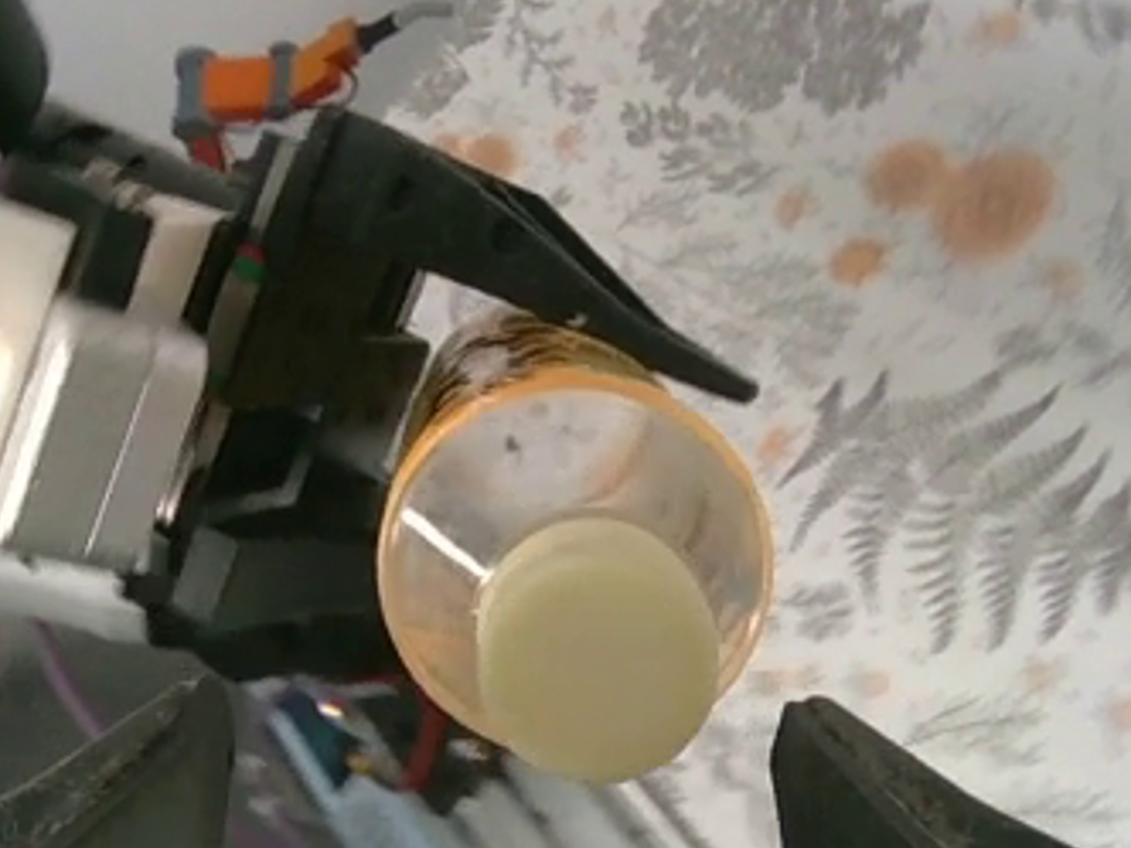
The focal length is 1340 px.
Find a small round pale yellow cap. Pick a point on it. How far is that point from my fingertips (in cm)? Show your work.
Where the fingertips would meet: pixel (498, 715), depth ~ 14.9 cm
Small round pale yellow cap: pixel (594, 652), depth ~ 16.2 cm
Forward = object depth - fingertip depth = 16.2 - 14.9 = 1.3 cm
Right of the fingertips ~ 1.1 cm
Down from the fingertips ~ -0.6 cm
Total distance = sqrt(forward**2 + right**2 + down**2) = sqrt(1.3**2 + 1.1**2 + (-0.6)**2) = 1.8 cm
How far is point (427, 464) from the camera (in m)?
0.20
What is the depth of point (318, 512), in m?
0.29
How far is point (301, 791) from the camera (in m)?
0.66
